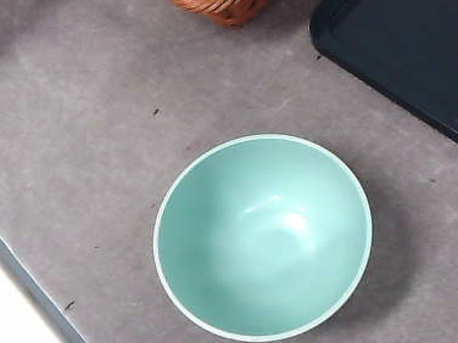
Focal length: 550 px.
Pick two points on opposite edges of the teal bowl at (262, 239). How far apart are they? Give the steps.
Actual size: about 12.6 cm
Opposite edges: (152, 238), (372, 238)
Size in the image = 372 - 152 = 220 px
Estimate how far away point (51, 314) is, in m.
0.39
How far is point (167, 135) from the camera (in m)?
0.40
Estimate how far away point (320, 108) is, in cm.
37.3
